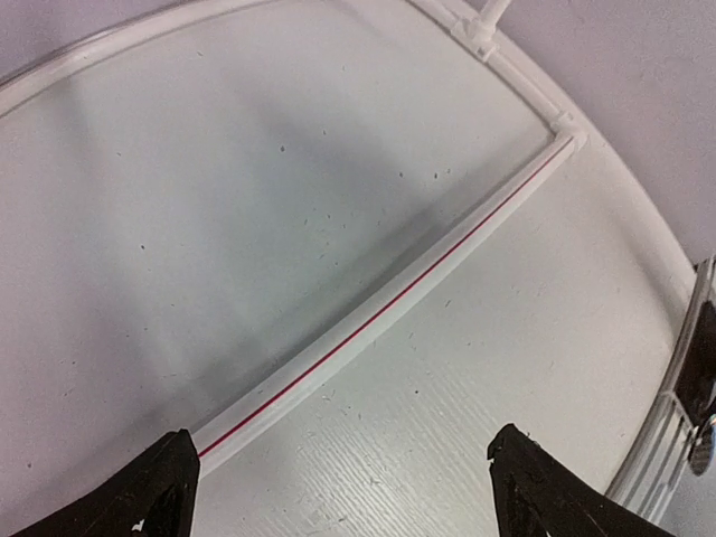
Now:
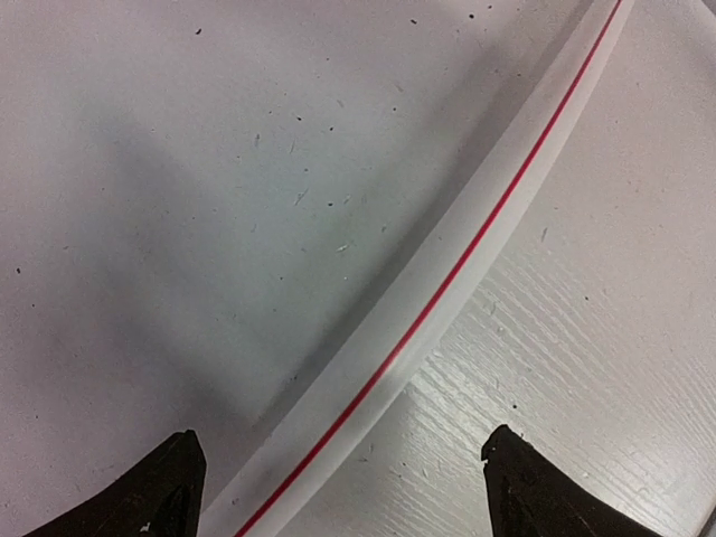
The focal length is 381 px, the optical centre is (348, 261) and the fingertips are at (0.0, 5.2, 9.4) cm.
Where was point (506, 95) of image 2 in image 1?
[429, 235]
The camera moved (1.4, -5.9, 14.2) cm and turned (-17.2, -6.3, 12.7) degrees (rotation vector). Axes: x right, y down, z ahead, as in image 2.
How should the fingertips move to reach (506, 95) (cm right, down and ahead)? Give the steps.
In image 1: (429, 235)
Lens distortion: too large to triangulate
Estimated depth ≈ 16.3 cm
Right of the camera ≈ 7.7 cm
Down from the camera ≈ -8.1 cm
Offset = (right, down, depth) − fingertips = (7.7, -8.1, 16.3) − (0.0, 5.2, 9.4) = (7.7, -13.3, 6.9) cm
Between the fingers? no
